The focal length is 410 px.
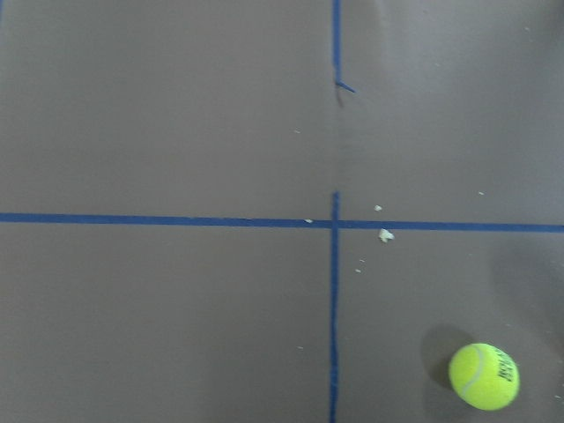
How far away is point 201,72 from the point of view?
472 millimetres

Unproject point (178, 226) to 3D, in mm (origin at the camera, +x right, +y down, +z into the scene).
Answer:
(-114, 15, 449)

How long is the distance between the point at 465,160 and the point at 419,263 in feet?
0.463

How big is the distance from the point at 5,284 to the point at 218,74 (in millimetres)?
321

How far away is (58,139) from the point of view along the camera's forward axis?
1.463ft

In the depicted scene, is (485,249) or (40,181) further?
(485,249)

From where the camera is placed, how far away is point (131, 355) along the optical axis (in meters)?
0.428

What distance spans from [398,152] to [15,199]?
432mm

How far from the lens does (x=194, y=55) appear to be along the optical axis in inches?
18.62

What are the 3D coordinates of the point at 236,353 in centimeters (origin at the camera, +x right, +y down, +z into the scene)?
(-4.9, 15.2, 44.2)

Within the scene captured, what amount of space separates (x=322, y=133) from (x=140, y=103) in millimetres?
209

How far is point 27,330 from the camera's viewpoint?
1.376ft

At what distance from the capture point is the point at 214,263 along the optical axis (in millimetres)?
450

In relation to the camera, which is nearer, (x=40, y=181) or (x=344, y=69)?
(x=40, y=181)

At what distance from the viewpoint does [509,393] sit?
0.401 metres

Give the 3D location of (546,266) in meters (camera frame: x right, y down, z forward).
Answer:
(0.324, 0.065, 0.500)

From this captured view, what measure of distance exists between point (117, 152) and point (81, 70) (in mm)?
103

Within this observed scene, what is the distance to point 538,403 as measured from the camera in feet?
1.565

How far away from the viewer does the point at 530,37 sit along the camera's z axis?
53.3cm

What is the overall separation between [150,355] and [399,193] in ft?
1.092

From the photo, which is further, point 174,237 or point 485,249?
point 485,249
